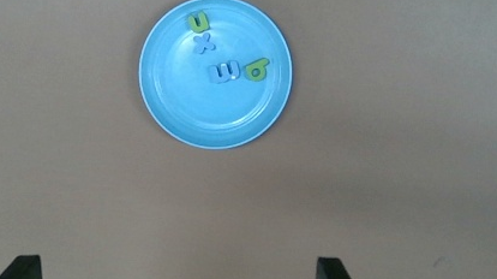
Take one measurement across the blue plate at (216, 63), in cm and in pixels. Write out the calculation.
Actual size: about 19.8 cm
Opposite edges: (139, 72), (291, 72)
Size in pixels = 291 - 139 = 152 px
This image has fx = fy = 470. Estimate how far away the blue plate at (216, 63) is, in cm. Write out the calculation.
Distance = focal length * actual size / size in pixels = 470 * 19.8 / 152 = 61.2 cm
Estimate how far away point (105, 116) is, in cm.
64.9
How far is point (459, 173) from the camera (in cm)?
64.4
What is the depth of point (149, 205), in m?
0.669
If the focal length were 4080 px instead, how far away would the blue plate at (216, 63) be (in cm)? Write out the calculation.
Distance = focal length * actual size / size in pixels = 4080 * 19.8 / 152 = 531.5 cm
